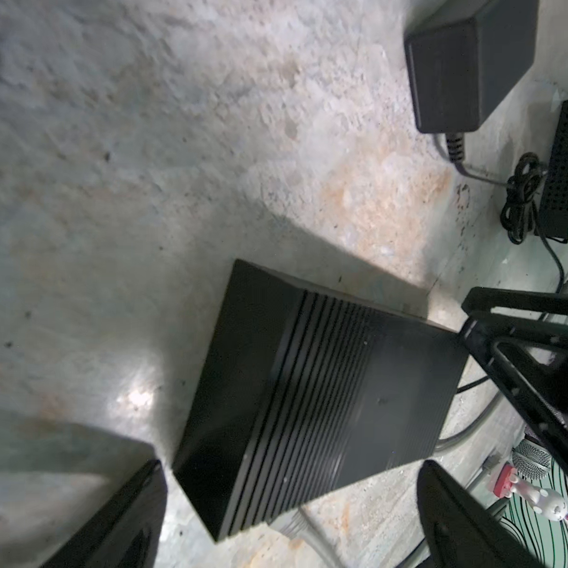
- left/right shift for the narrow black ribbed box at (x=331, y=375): Right: 1.3 cm.
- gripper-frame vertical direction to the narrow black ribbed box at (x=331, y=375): Up.
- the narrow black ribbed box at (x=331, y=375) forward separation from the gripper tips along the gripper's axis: 1.2 cm.
